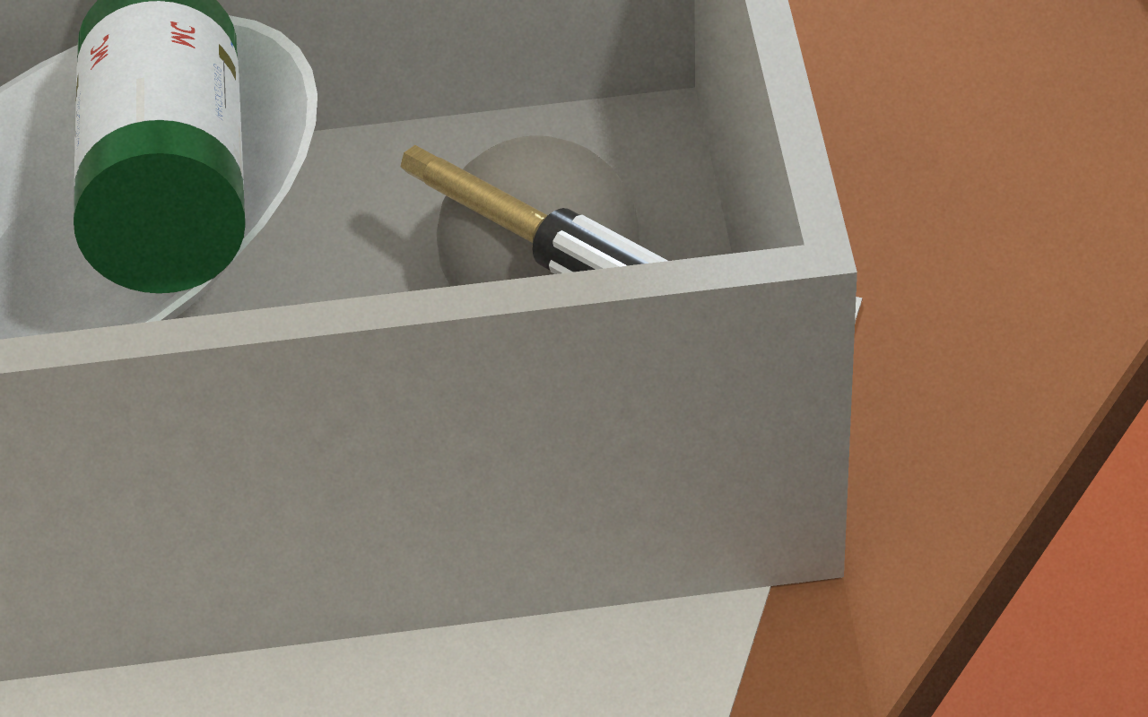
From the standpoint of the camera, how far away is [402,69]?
1.03m

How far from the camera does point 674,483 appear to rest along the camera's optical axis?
895mm

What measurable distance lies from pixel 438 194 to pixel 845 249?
21.0 centimetres

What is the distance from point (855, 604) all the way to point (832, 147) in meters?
0.17

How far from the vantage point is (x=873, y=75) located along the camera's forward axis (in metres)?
1.06

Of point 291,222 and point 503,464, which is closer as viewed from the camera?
point 503,464

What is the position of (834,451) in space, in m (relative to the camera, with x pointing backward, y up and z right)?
(-0.893, -0.024, 0.067)

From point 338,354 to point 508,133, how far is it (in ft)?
0.71

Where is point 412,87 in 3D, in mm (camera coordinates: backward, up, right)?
(-1040, 81, -48)

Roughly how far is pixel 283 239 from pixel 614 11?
0.12 m

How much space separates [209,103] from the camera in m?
0.89

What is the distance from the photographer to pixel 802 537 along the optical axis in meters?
0.92

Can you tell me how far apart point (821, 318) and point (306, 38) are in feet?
0.76

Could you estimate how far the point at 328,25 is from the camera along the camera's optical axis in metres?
1.02

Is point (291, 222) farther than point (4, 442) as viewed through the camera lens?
Yes

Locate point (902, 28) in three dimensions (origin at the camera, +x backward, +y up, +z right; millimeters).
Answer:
(-1076, 102, 101)

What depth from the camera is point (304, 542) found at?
89.3cm

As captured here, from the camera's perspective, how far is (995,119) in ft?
3.44

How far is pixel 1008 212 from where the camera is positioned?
1.02m

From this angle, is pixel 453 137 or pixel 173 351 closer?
pixel 173 351
